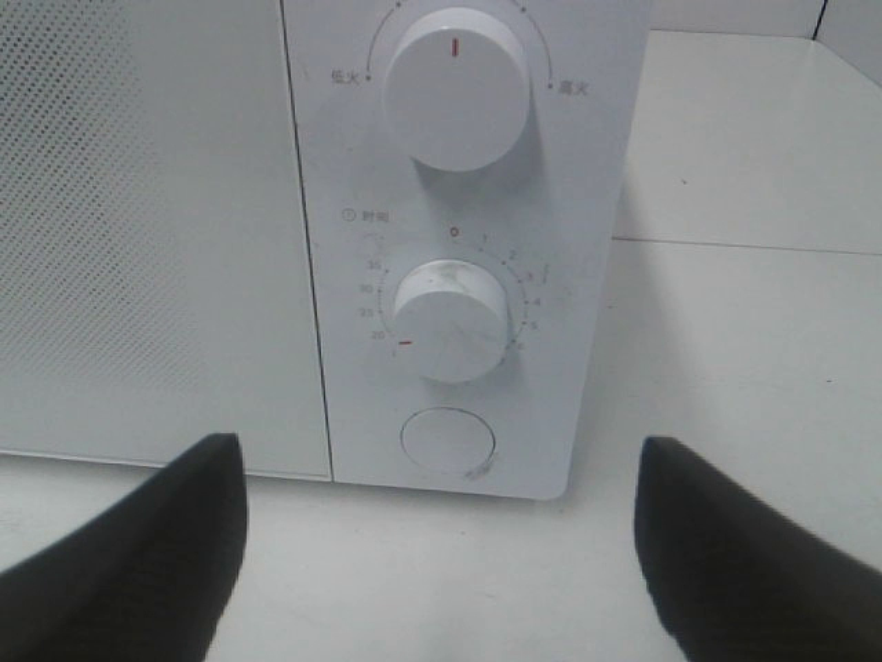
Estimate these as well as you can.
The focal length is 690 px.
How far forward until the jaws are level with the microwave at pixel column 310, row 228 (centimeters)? 10.9 cm or so.
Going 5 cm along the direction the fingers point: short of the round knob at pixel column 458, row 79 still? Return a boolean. True
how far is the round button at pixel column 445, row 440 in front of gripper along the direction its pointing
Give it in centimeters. 12.5 cm forward.
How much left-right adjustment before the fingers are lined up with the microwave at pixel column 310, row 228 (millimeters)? Something like 39 mm left.
